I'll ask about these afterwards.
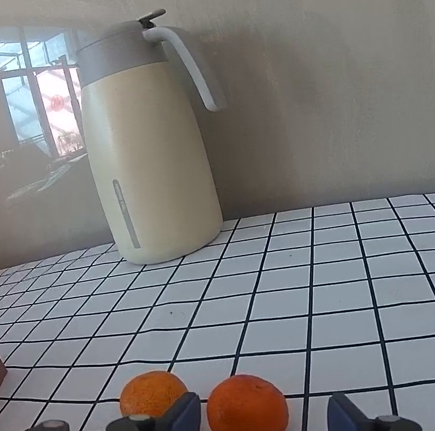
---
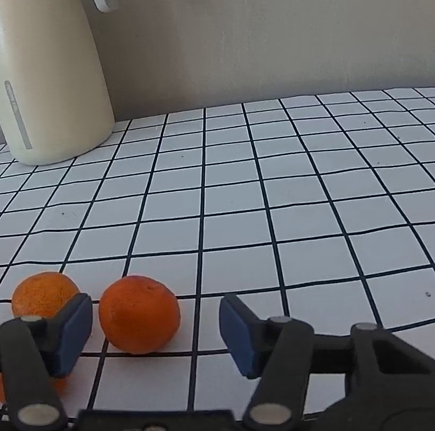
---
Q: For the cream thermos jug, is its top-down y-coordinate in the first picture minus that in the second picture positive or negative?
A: Positive.
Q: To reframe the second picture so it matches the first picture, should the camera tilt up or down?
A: Up.
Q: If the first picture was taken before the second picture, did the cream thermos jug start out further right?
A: Yes.
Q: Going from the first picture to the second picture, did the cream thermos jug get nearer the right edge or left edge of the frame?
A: Left edge.
